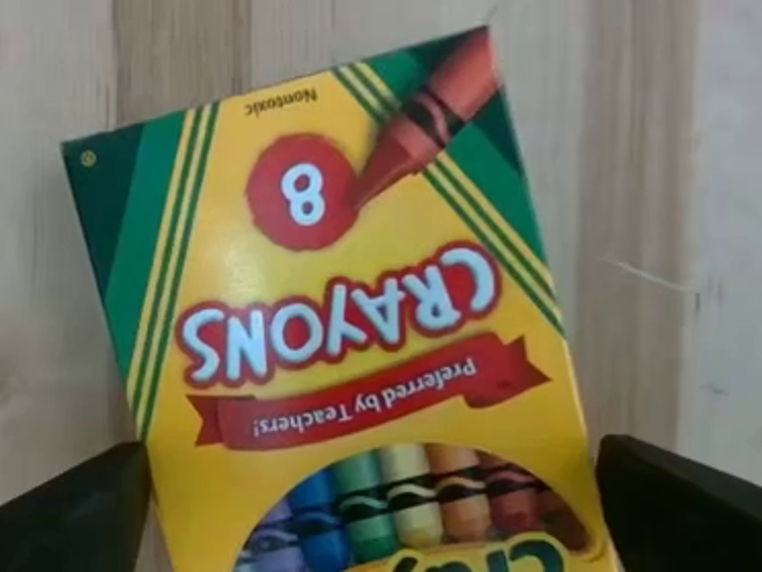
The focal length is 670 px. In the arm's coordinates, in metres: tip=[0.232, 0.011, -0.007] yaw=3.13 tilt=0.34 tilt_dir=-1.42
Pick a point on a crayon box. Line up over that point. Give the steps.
Crayon box: at (359, 388)
Spot straight below the gripper: (389, 476)
Error right in the image: about -0.004 m
Error up in the image: about 0.015 m
Image right, in the arm's axes = (cos(yaw), sin(yaw)) = (cos(3.13), sin(3.13)) = (-1.000, 0.012)
Image up, in the arm's axes = (-sin(yaw), cos(yaw)) = (-0.012, -1.000)
Move = error right * image right + error up * image up = -0.004 * (-1.000, 0.012) + 0.015 * (-0.012, -1.000) = (0.004, -0.015) m
Goal = tip + move = (0.232, 0.011) + (0.004, -0.015) = (0.236, -0.004) m
Length of the move = sqrt(0.004^2 + (-0.015)^2) = 0.016 m
Lined up before the move (within 0.02 m)? 0.016 < 0.02, so yes
